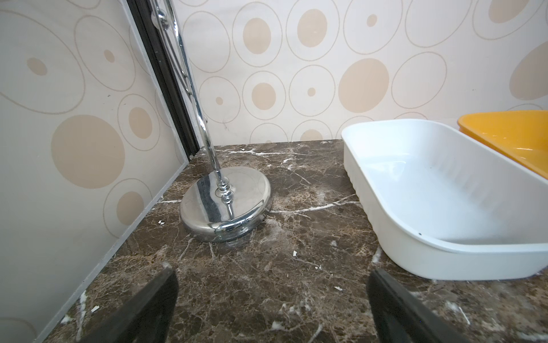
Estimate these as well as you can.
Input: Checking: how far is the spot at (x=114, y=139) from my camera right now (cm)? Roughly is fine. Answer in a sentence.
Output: The z-distance from the camera to the spot at (x=114, y=139) is 34 centimeters.
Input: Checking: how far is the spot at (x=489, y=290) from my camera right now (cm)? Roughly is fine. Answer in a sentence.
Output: The camera sees the spot at (x=489, y=290) at a depth of 18 centimeters.
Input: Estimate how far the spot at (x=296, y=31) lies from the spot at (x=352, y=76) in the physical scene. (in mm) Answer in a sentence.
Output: Measured point to point, the spot at (x=352, y=76) and the spot at (x=296, y=31) are 147 millimeters apart.
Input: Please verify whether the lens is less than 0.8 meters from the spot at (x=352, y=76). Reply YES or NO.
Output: YES.
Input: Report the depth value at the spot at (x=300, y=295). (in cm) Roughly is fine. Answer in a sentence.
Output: Looking through the camera, the spot at (x=300, y=295) is about 19 centimeters away.
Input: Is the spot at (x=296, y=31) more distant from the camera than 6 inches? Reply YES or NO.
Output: YES.
